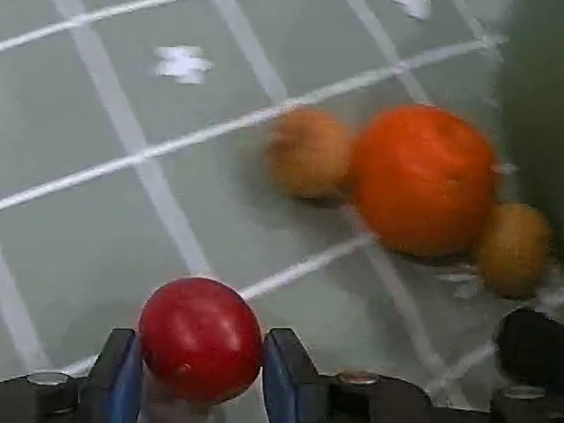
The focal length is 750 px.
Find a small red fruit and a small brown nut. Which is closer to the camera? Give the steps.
Small red fruit: at (197, 326), depth: about 14.7 cm
Small brown nut: at (309, 149), depth: about 20.1 cm
Compare the depths: 14.7 < 20.1
Closer to the camera: small red fruit
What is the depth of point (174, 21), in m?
0.232
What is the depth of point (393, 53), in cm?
25.3
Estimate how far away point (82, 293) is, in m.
0.184
